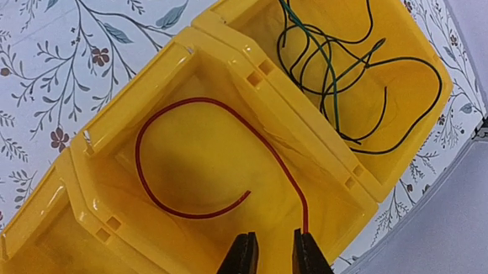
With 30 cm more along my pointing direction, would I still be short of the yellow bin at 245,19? nope
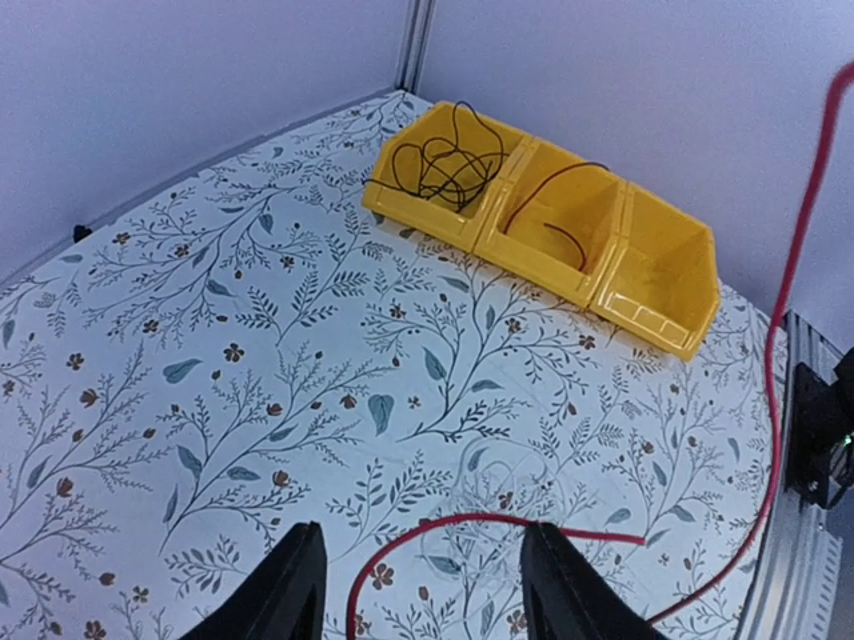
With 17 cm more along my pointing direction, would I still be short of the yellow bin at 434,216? yep
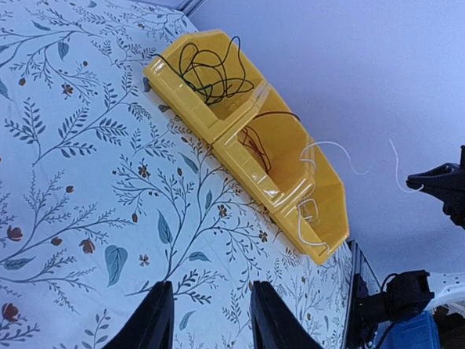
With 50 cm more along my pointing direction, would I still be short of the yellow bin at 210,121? nope
